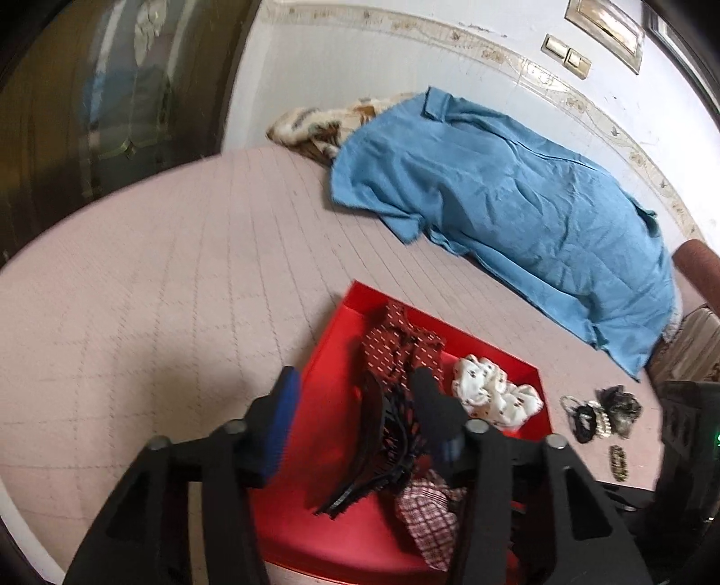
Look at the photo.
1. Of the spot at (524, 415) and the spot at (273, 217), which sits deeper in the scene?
the spot at (273, 217)
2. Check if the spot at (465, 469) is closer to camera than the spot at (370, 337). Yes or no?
yes
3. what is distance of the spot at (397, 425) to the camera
Around 16.0 centimetres.
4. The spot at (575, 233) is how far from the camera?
The spot at (575, 233) sits about 42.8 centimetres away.
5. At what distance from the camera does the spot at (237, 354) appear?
About 19.6 centimetres.
